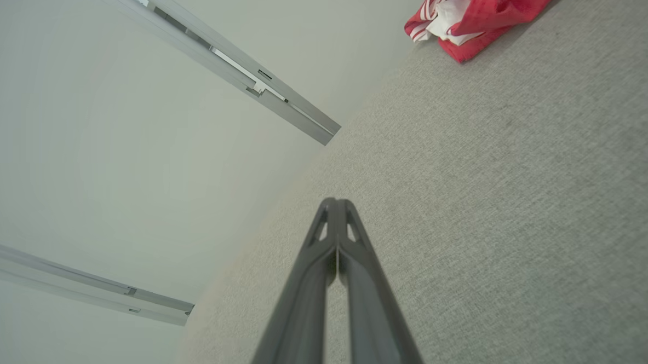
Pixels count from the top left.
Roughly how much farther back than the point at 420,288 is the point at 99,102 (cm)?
49
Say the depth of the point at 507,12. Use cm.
20
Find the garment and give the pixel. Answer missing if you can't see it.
470,15
